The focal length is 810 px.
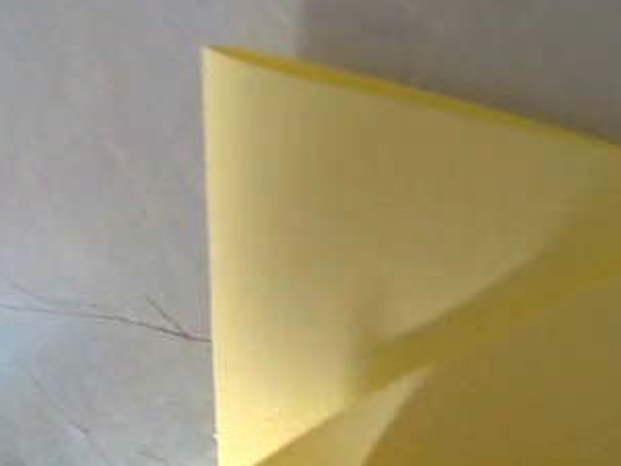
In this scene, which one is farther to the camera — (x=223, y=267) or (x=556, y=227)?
(x=223, y=267)

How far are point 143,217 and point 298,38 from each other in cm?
3.7

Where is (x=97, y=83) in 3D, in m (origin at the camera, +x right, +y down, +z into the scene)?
(-0.026, -0.018, 0.101)

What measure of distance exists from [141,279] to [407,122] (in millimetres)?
53

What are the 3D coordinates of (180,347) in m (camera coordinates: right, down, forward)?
(-0.018, 0.016, 0.112)

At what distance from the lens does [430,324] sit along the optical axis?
0.076 m

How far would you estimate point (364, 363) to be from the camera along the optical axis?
83mm

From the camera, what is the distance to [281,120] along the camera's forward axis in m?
0.080

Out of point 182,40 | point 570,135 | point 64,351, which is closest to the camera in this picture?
point 570,135

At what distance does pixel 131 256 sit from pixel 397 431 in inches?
1.90

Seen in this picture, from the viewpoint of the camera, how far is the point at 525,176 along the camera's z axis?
0.068m

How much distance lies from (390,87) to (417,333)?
0.92 inches

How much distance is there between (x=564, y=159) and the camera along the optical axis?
2.58 inches

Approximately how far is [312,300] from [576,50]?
1.41 inches

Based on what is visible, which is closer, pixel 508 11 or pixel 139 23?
pixel 508 11

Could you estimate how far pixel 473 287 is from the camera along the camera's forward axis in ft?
0.238

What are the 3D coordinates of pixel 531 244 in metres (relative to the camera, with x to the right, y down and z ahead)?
(0.019, 0.001, 0.069)

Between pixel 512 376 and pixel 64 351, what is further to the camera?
pixel 64 351

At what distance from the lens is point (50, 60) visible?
0.105 m

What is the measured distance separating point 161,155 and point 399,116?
37 millimetres

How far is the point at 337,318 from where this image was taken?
83 millimetres

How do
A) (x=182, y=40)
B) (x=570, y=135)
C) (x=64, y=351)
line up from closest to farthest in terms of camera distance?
(x=570, y=135) < (x=182, y=40) < (x=64, y=351)

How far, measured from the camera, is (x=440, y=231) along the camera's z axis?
73 mm
